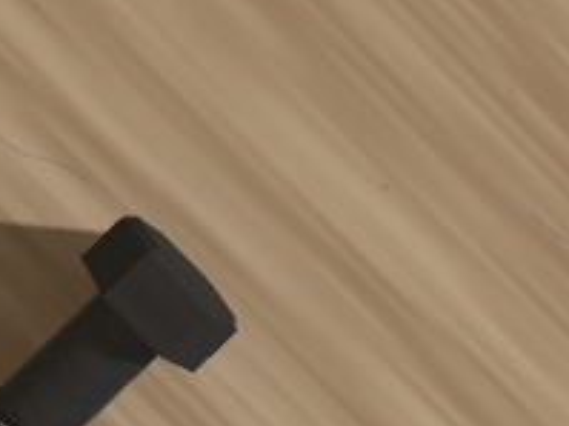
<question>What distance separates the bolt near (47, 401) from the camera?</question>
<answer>15.5 cm</answer>
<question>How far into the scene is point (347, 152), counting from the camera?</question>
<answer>17.0 cm</answer>
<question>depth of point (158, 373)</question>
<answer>17.1 cm</answer>
